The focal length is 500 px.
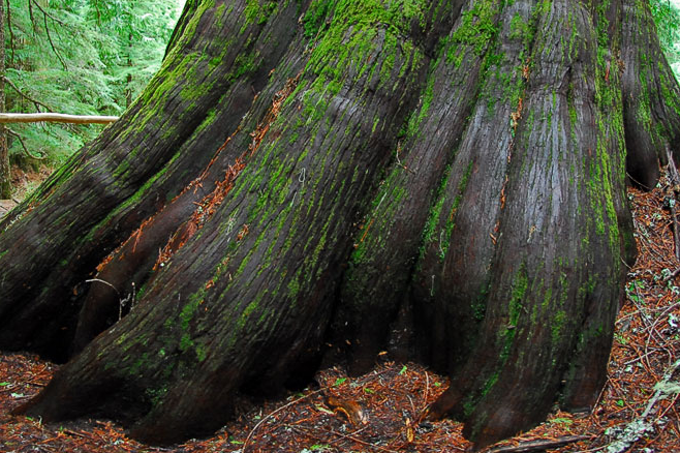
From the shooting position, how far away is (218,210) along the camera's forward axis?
9.56 ft

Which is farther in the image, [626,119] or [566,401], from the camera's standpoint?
[626,119]

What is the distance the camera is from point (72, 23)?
9359 mm

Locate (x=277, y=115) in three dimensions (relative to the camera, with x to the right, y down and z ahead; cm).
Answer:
(-40, -70, 318)

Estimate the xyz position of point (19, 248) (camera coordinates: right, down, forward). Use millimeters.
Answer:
(-2008, 139, 3139)

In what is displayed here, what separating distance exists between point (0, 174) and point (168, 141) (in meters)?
8.04

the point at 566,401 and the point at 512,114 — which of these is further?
the point at 512,114

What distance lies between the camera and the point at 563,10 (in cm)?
326

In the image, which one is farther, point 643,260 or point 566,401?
point 643,260

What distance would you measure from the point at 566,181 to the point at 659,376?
3.76 feet

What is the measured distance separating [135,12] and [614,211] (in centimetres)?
1379

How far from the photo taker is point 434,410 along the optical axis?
270cm

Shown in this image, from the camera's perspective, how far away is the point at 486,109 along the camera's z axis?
3.23 meters

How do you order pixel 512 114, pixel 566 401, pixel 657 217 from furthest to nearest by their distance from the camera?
pixel 657 217 → pixel 512 114 → pixel 566 401

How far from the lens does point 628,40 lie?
4.14m

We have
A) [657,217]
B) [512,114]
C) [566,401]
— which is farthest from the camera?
[657,217]

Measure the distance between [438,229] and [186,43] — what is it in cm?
213

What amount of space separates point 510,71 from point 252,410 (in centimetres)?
260

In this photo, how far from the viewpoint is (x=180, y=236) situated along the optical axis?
3.09 metres

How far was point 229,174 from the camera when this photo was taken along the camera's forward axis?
3.25 metres

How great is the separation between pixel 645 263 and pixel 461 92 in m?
1.73

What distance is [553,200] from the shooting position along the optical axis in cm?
281

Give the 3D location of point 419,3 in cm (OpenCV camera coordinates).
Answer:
(51, -144, 324)
